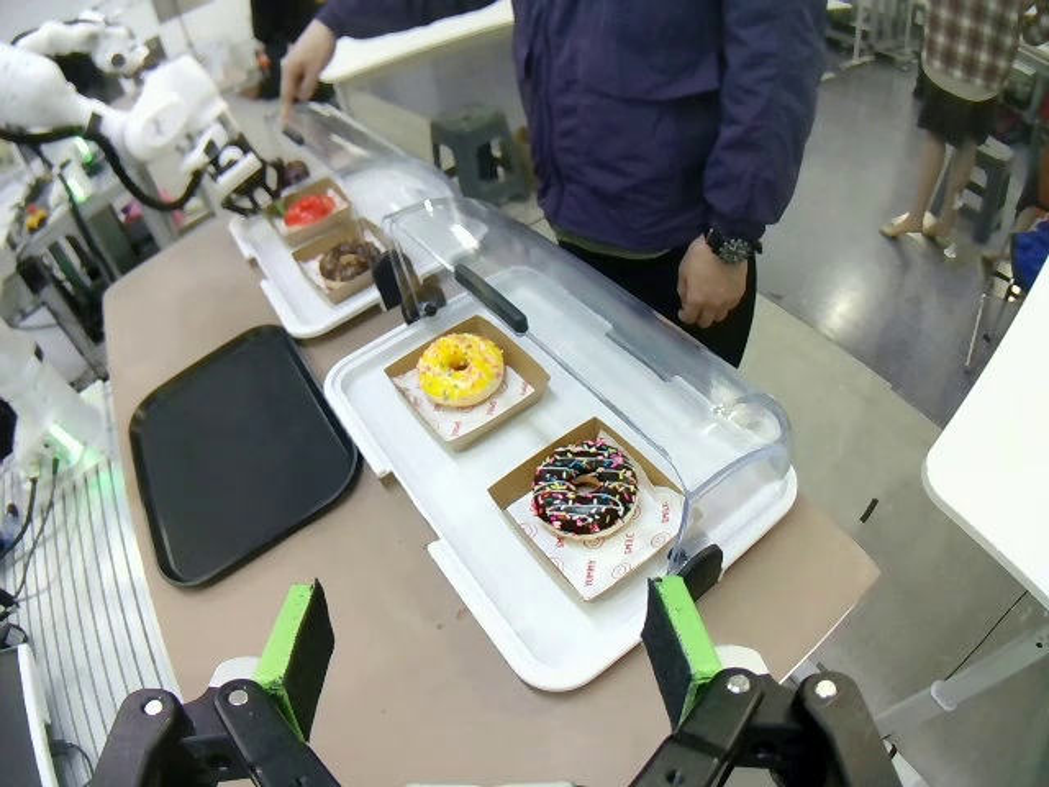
Query: In camera terms, the target is the black tray located at [241, 451]: what left/right, up/down and forward/back move should the yellow donut located at [461, 368] make to get there?
Result: left by 26.4 cm, down by 9.5 cm, forward by 0.1 cm
Query: Is the yellow donut too wide to fit in a gripper that opens to 5 cm? Return a boolean.
Result: true
